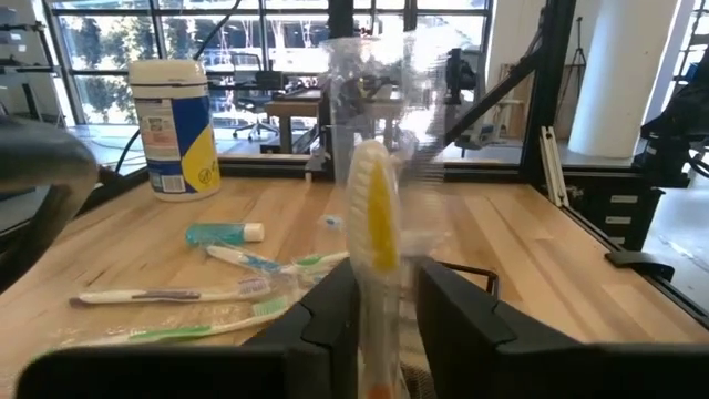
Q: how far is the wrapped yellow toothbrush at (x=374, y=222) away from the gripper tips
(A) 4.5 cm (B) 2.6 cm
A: B
